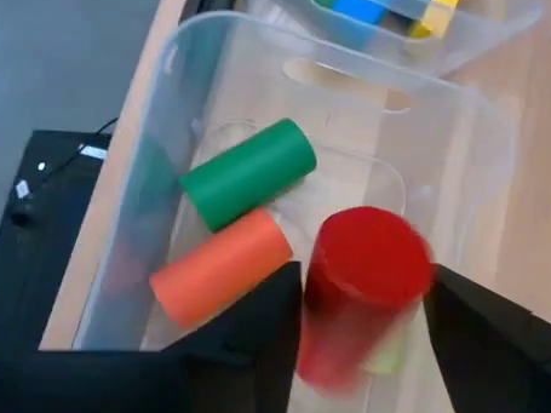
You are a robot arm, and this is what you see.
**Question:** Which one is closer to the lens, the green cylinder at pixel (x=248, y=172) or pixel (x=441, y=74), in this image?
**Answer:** the green cylinder at pixel (x=248, y=172)

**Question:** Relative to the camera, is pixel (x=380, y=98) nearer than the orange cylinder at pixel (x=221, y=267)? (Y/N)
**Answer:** N

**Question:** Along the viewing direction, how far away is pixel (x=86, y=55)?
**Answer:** 103.9 centimetres

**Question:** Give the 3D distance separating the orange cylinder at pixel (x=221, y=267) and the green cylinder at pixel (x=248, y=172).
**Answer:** 4.4 centimetres

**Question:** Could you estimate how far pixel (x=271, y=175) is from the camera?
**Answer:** 18.4 centimetres

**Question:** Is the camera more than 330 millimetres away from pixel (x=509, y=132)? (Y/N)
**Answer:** N

